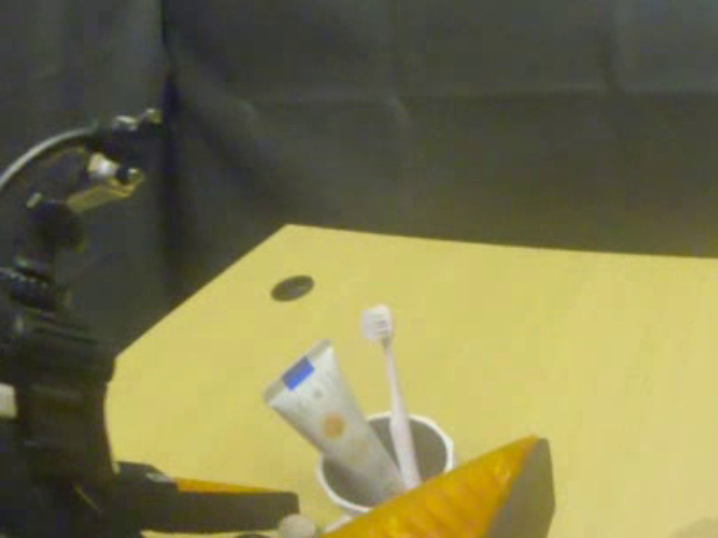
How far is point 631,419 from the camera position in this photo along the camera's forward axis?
1.079 ft

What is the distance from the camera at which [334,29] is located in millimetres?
711

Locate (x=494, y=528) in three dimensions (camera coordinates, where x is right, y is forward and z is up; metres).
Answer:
(0.021, 0.109, -0.062)

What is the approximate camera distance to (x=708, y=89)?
17.96 inches

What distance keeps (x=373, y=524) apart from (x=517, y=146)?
593 mm

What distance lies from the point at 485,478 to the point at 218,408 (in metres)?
0.39

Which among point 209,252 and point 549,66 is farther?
point 209,252

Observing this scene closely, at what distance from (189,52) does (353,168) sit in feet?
1.31

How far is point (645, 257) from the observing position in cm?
49.5

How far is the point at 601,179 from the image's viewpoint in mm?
585

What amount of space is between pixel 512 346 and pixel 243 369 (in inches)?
9.75

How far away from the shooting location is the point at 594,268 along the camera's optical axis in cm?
50.4

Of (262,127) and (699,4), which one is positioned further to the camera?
(262,127)

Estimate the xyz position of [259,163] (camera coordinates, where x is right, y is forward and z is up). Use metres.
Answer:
(-0.168, 0.901, 0.176)

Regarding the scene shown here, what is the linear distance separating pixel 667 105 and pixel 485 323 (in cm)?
31.3

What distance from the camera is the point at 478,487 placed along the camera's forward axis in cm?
12.7

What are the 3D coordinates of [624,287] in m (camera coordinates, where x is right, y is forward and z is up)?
(0.231, 0.464, -0.022)

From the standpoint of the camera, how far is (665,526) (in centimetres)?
25.4

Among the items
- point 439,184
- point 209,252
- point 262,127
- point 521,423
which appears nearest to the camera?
point 521,423

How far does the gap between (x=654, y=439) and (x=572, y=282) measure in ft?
0.71

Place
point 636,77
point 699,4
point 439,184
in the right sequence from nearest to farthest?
point 699,4 < point 636,77 < point 439,184

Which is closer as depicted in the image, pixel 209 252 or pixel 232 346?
pixel 232 346

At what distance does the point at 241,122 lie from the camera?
0.89 meters
